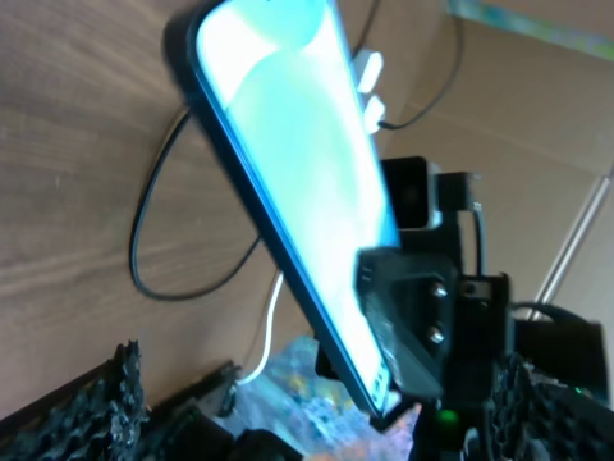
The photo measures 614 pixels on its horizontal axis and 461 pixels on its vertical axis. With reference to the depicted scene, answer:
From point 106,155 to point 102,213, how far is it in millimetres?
42

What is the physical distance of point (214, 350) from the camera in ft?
1.833

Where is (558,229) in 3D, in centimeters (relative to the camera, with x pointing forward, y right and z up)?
(84.9, 53.0, 0.1)

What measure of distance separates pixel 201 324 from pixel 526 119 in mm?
782

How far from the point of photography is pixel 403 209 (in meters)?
0.233

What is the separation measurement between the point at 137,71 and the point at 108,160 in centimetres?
6.0

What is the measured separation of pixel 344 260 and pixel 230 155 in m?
0.062

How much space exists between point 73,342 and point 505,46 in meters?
0.957

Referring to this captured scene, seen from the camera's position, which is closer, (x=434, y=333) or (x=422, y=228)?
(x=434, y=333)

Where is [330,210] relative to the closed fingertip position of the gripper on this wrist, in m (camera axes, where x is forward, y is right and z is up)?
(0.035, 0.004, 0.040)

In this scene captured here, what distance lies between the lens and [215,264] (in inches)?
18.18

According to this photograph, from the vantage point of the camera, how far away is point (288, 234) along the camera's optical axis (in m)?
0.110

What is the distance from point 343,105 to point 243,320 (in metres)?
0.510

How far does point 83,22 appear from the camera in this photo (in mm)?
221

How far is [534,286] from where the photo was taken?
0.866 m

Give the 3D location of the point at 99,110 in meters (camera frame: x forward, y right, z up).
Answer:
(0.252, -0.124, 0.071)

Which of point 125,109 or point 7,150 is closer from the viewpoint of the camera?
point 7,150

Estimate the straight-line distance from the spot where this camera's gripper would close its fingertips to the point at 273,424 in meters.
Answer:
1.095

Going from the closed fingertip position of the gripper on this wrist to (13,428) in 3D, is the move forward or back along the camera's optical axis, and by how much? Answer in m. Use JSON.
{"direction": "back", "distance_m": 0.031}

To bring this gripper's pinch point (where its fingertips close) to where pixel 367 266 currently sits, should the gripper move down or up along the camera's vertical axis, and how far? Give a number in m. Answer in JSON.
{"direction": "up", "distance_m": 0.021}

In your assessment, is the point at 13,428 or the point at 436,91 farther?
the point at 436,91

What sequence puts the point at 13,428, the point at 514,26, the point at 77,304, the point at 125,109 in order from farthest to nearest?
the point at 514,26 > the point at 77,304 > the point at 125,109 > the point at 13,428

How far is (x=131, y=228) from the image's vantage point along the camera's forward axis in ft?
1.049

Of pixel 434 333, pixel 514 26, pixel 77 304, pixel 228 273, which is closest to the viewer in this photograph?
pixel 434 333

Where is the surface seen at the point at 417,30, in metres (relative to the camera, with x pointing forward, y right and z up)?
(0.763, 0.206, 0.373)

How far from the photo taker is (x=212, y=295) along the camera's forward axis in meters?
0.487

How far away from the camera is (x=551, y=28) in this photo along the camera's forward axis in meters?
0.812
